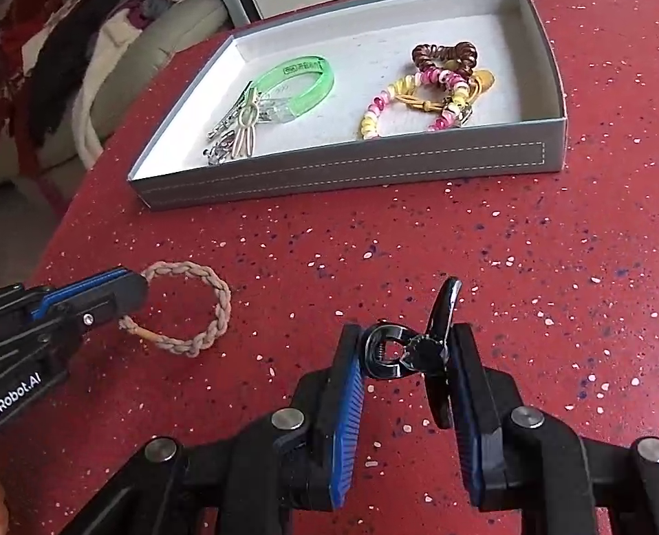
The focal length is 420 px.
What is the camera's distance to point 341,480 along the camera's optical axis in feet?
0.23

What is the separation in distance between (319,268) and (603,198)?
15.1cm

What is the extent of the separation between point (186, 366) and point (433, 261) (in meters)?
0.14

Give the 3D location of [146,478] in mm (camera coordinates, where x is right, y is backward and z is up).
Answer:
(-34, -64, -37)

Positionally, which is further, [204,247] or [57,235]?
[57,235]

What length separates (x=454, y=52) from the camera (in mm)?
262

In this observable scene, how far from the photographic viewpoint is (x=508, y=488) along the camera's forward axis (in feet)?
0.20

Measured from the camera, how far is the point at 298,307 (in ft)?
0.70

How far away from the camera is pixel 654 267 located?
0.15 meters

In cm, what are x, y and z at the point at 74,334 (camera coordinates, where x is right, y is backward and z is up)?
(-10.8, -15.3, -2.9)

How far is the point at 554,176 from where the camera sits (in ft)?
0.64

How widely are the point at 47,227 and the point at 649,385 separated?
1623mm

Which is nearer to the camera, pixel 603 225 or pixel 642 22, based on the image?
pixel 603 225

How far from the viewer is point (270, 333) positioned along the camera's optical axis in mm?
209

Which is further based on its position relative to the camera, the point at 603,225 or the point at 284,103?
the point at 284,103

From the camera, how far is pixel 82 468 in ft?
0.68

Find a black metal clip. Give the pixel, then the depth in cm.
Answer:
(426, 351), 10.7 cm

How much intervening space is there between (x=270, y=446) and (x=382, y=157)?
0.17 metres
